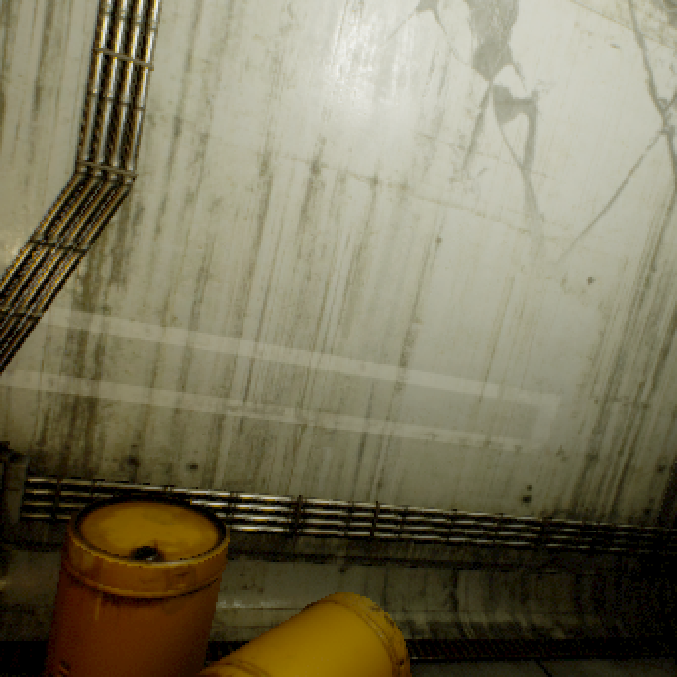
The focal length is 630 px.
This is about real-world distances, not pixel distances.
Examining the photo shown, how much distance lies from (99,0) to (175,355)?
2087 mm

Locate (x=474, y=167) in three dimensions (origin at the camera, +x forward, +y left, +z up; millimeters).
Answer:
(4609, -1002, 1228)

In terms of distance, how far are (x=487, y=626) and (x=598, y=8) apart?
491 cm

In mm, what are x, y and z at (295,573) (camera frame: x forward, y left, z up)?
(4849, 313, -1829)

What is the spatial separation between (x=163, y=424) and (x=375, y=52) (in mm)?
2851

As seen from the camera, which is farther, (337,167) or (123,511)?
(337,167)

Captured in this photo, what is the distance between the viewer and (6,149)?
3.88 m

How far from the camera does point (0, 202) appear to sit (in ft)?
12.9

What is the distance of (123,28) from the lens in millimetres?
3885

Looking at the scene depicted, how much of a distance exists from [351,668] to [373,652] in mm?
216

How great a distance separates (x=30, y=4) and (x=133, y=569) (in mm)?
3090

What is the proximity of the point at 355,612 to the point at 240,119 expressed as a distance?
10.2 ft

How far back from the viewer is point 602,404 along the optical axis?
5325 millimetres

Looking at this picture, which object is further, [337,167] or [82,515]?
[337,167]

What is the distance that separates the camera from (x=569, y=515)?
5471 mm

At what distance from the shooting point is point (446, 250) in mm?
4676

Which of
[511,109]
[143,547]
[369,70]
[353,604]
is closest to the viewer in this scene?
[143,547]

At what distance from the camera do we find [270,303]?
4424mm

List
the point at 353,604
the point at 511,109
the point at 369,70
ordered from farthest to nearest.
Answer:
the point at 511,109 → the point at 369,70 → the point at 353,604

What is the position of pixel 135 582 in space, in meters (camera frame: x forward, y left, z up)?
(2.99, 0.93, -1.15)

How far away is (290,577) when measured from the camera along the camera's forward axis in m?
4.83

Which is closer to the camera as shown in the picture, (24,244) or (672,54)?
(24,244)

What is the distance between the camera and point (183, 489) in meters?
4.49
